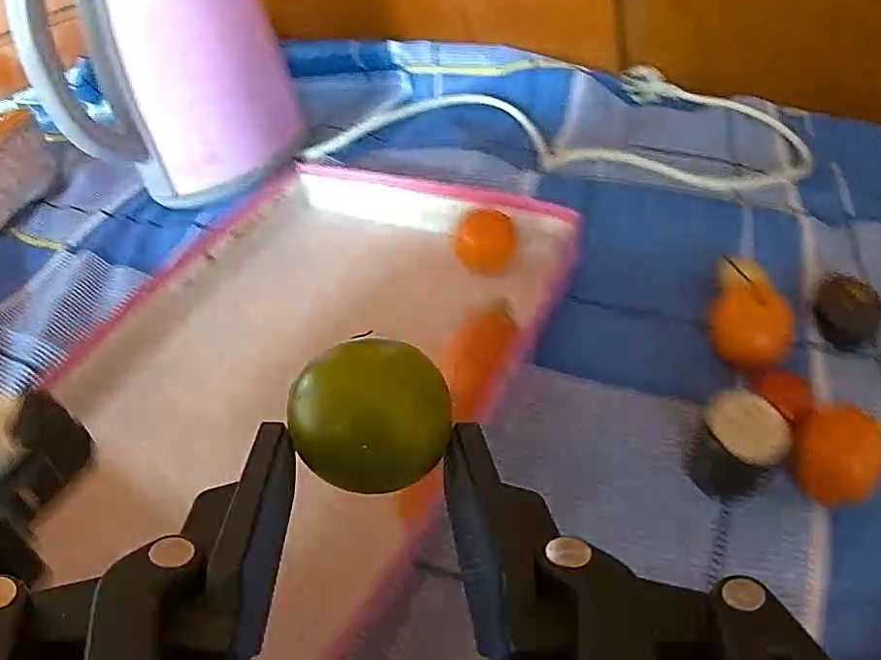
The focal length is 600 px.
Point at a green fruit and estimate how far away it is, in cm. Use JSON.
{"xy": [367, 405], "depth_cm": 11.0}
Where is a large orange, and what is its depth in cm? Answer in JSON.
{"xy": [841, 449], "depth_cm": 15.5}
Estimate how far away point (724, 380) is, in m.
0.228
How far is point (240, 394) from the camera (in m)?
0.271
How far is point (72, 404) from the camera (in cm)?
26.9
